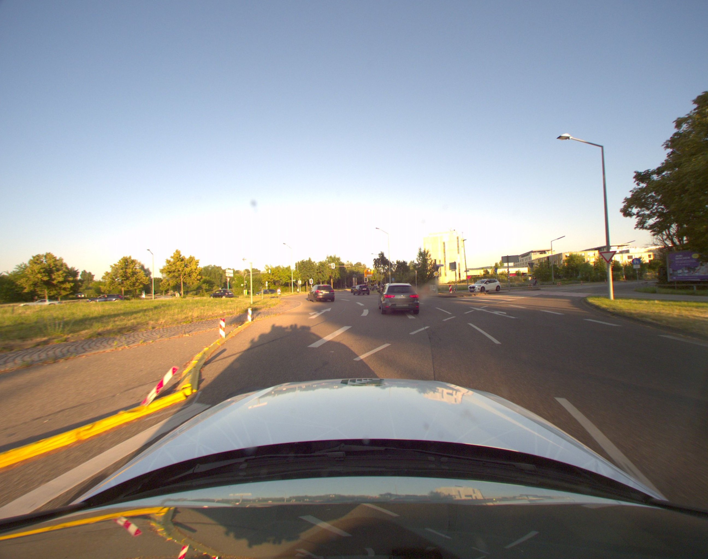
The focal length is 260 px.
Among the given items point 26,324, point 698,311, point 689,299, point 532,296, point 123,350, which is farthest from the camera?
point 532,296

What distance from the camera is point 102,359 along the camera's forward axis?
5395 millimetres

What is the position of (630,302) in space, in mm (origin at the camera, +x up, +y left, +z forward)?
(-1254, -14046, 13727)

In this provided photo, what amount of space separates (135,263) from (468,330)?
7598 centimetres

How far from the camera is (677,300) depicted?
14389 mm

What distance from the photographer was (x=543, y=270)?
2392 inches

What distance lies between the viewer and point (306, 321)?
34.0 ft

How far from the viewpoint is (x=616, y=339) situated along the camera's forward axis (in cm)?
633

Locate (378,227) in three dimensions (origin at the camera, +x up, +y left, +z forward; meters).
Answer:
(7.80, -3.08, 41.41)

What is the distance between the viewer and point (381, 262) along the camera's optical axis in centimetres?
7631

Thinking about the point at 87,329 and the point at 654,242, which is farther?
the point at 654,242

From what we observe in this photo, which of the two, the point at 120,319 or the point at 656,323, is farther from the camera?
the point at 120,319

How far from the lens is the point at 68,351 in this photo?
5.90m

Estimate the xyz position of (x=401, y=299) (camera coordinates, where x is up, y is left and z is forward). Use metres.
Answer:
(-0.89, -1.80, 11.15)

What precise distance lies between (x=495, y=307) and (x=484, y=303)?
3098mm

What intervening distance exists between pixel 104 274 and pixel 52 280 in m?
6.76

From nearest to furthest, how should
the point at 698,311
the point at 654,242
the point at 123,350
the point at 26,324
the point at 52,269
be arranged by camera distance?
1. the point at 123,350
2. the point at 26,324
3. the point at 698,311
4. the point at 654,242
5. the point at 52,269

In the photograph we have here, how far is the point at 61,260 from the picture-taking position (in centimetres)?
5394

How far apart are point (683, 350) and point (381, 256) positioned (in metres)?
72.6

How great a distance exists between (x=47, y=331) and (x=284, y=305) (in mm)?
10484

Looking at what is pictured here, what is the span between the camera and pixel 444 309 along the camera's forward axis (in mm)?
13530

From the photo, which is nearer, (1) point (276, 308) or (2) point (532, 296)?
(1) point (276, 308)

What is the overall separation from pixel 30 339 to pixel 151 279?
6908cm
